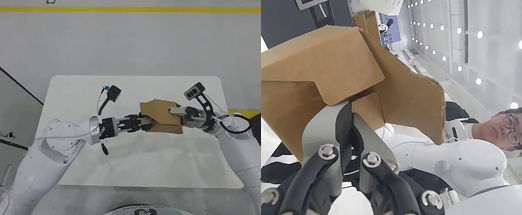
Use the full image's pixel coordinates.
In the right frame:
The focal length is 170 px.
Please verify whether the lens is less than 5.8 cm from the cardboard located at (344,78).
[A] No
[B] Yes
[A] No
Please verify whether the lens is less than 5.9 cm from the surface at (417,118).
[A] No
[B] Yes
[A] No
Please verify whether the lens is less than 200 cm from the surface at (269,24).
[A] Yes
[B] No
[A] Yes
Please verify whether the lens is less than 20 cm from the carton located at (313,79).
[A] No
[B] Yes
[B] Yes
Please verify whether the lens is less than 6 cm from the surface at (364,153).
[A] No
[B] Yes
[A] No
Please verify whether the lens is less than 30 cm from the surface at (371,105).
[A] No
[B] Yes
[B] Yes
